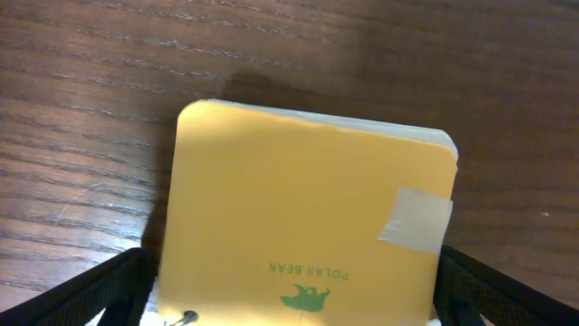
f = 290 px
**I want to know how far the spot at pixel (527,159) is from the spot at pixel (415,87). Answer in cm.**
4.9 centimeters

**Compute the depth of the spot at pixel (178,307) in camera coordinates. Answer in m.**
0.080 meters

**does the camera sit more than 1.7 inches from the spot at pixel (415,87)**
yes

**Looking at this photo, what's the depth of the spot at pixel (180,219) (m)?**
0.078 meters

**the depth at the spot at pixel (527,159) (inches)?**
4.0 inches

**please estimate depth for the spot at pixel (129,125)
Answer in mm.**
92 millimeters

